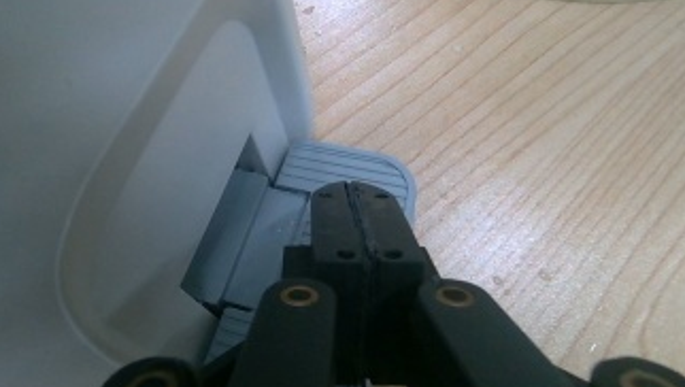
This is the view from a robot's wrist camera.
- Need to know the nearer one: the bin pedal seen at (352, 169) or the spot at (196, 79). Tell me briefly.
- The spot at (196, 79).
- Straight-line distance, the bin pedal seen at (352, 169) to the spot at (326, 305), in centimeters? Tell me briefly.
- approx 6.1 centimetres
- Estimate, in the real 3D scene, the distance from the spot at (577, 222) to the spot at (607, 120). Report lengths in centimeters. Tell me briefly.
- Looks like 3.6 centimetres.
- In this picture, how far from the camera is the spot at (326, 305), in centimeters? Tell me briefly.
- That's 6.7 centimetres.
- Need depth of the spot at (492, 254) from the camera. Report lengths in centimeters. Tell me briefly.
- 12.4 centimetres from the camera.
